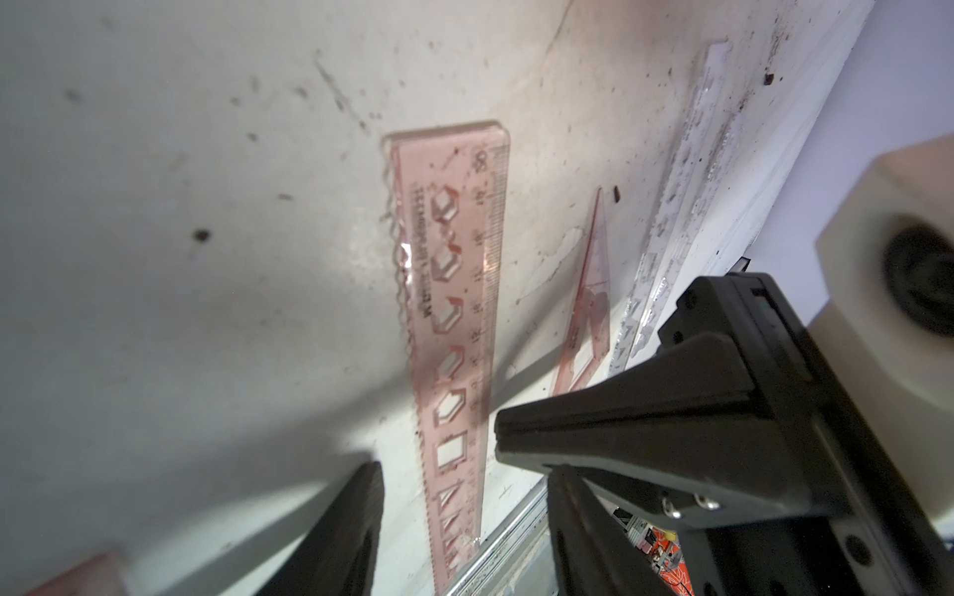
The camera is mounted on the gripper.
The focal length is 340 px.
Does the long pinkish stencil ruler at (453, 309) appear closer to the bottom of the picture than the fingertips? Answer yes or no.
No
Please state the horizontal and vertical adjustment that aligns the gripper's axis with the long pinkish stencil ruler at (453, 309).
0.2 inches left / 1.7 inches up
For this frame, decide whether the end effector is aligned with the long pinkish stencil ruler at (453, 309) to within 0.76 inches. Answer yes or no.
No
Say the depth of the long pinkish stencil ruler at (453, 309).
3.6 inches
